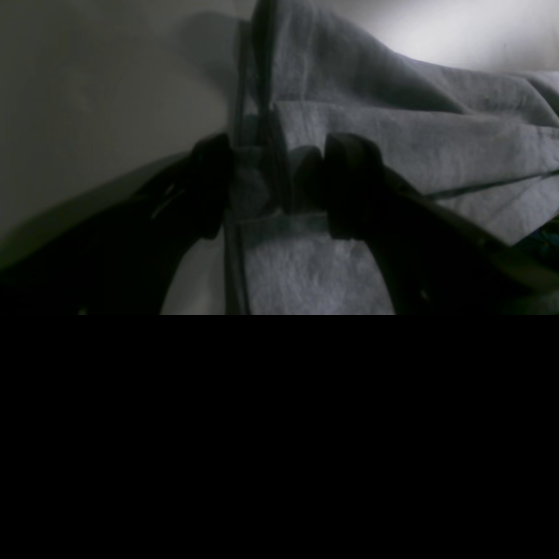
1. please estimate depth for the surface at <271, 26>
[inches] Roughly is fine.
4 in.
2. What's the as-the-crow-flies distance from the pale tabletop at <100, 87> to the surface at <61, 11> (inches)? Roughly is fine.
1 in.
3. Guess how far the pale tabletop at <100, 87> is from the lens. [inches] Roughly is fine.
4 in.
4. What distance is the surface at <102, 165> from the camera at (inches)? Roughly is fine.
4 in.
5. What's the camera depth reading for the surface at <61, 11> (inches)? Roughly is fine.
4 in.
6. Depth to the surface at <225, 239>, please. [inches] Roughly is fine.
4 in.
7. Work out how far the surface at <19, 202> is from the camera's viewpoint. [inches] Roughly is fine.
3 in.
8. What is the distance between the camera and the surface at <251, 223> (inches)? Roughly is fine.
4 in.
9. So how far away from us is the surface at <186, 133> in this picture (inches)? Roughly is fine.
4 in.
